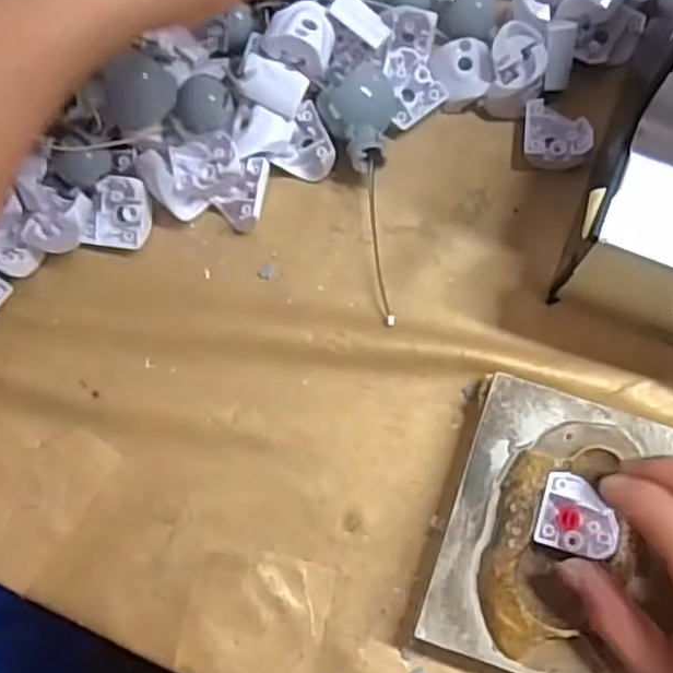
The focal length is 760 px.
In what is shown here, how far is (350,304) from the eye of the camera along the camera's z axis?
36.1 cm

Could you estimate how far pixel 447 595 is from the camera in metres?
0.303

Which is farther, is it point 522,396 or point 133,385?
point 133,385

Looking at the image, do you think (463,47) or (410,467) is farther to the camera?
(463,47)

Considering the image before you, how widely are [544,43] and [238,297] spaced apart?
7.56 inches

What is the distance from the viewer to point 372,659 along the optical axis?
322 mm

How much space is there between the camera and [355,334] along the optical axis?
355 mm

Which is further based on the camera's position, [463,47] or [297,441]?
[463,47]

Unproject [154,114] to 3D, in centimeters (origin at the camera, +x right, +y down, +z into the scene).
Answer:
(-8.0, -9.8, 34.9)

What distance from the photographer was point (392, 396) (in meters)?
0.347

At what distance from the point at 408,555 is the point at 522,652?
0.063 meters

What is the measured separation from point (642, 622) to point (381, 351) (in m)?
0.157

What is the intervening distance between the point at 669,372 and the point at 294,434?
175mm

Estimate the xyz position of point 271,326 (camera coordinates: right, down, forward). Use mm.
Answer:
(-30, -5, 360)

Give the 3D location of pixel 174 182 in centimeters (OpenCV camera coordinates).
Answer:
(-7.4, -7.0, 36.1)

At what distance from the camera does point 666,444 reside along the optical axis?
0.315m

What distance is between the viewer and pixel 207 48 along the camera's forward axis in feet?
1.258

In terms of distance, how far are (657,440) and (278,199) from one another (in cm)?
20.9

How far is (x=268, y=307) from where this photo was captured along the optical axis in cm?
36.3

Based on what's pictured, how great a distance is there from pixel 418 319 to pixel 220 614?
158 mm

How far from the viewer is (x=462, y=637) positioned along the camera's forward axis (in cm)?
29.9
